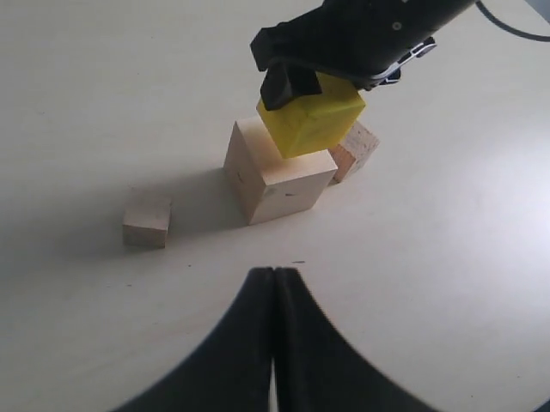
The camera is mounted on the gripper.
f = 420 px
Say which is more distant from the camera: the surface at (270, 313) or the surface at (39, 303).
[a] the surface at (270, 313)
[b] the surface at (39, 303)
b
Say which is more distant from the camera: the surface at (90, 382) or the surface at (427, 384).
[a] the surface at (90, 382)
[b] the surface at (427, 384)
b
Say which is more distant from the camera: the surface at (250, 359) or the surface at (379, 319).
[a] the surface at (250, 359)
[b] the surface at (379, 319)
b
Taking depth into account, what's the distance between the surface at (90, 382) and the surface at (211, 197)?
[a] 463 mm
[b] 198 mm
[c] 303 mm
b
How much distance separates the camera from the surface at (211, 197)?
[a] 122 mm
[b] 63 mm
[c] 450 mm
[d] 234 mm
c
